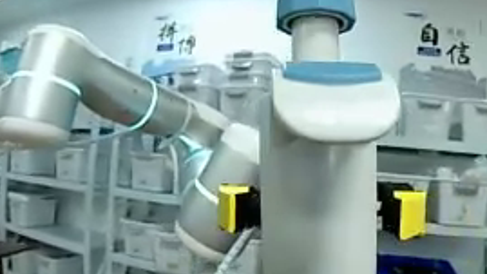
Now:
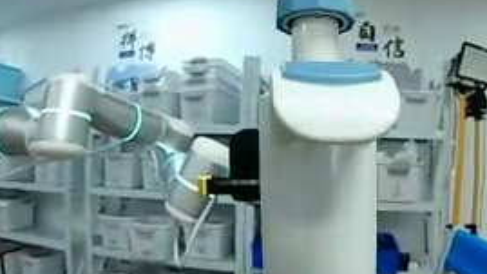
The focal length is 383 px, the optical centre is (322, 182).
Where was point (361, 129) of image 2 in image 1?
moved
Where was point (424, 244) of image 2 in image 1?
[483, 273]
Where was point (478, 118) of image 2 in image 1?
out of view
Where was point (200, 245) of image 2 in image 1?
[235, 263]
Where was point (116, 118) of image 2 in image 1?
[120, 95]
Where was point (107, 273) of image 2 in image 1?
out of view
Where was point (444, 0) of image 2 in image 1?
out of view
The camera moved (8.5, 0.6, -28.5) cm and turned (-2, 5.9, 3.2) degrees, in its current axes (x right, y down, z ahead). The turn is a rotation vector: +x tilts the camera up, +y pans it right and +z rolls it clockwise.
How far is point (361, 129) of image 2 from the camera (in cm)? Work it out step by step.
Match in image 1: it moved, so can't triangulate
Depth ~ 6.7 cm
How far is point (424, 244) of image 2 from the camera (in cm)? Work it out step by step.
Match in image 1: (483, 273)
Lens distortion: too large to triangulate
Depth ~ 265.4 cm
